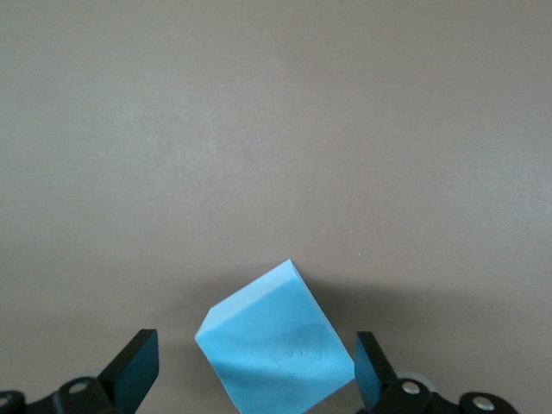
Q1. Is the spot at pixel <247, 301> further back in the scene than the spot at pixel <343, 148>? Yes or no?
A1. no

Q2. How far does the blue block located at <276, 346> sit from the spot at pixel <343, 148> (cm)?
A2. around 12.1cm

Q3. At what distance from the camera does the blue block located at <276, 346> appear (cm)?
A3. around 15.7cm

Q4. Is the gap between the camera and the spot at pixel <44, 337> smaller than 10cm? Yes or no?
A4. no

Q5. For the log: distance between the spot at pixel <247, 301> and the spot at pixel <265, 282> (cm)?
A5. around 2.1cm

